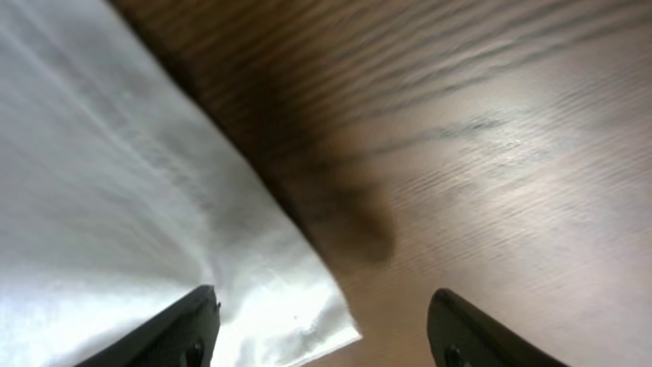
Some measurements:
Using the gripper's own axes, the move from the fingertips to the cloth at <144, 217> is 5 cm left, 2 cm up and 1 cm forward.
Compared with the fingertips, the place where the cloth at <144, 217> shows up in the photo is higher.
